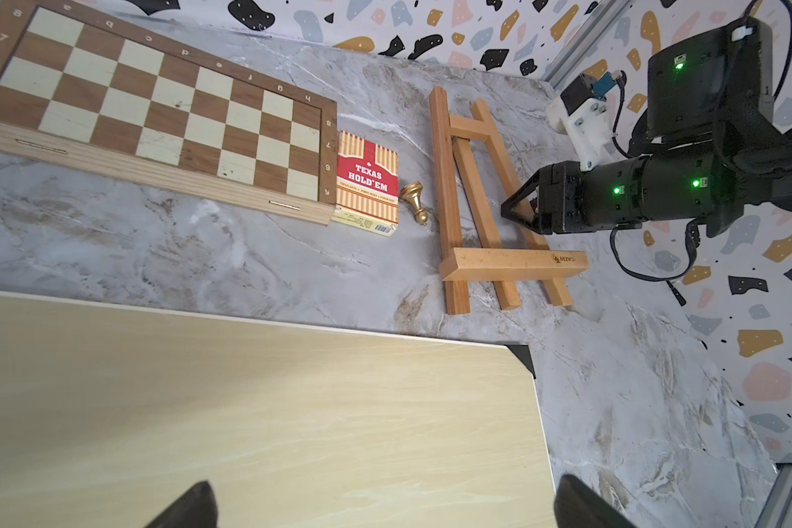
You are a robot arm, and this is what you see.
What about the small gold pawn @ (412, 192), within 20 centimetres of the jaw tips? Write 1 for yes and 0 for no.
0
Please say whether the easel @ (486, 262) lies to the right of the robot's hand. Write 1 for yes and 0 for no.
1
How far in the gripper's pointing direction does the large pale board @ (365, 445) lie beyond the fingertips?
12.2 centimetres
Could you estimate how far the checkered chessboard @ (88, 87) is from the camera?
23.6 centimetres
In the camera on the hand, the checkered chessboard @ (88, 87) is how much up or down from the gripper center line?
Up 10.8 centimetres
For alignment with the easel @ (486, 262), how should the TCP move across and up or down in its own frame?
Right 9.2 centimetres / down 2.4 centimetres
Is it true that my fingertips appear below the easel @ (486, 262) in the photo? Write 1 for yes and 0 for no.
1
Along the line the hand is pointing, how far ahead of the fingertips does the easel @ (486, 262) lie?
23.8 centimetres
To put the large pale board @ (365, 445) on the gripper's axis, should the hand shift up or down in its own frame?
Down
